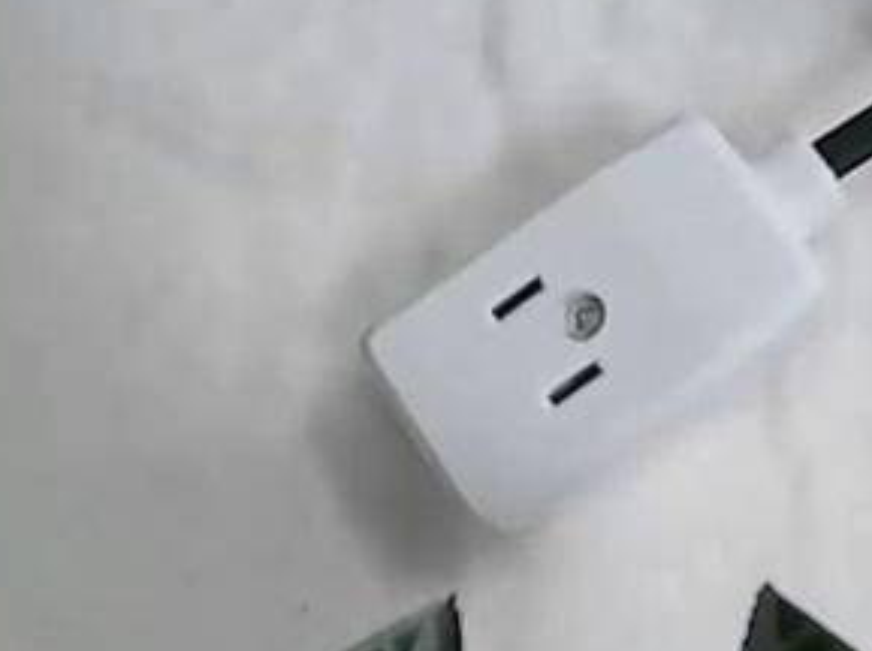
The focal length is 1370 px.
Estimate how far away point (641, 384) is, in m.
0.136
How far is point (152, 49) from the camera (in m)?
0.163
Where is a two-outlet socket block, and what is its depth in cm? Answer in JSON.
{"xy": [665, 272], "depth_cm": 13.6}
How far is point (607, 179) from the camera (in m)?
0.138
